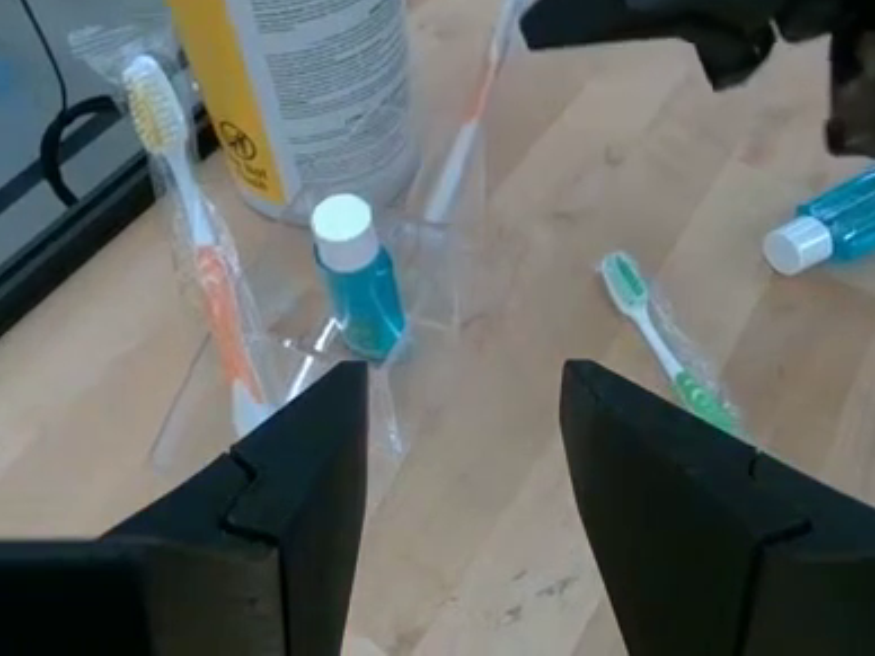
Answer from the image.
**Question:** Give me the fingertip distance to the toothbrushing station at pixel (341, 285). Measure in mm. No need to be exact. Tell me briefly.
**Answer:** 180 millimetres, roughly.

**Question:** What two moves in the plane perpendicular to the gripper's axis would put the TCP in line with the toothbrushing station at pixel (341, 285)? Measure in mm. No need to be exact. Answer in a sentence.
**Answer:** It's 31 millimetres left and 53 millimetres down in the gripper's frame.

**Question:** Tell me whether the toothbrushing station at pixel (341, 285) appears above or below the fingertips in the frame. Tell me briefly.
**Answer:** The toothbrushing station at pixel (341, 285) appears above the fingertips in the frame.

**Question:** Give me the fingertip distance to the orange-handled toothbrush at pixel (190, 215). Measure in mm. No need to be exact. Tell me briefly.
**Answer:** 162 millimetres, roughly.

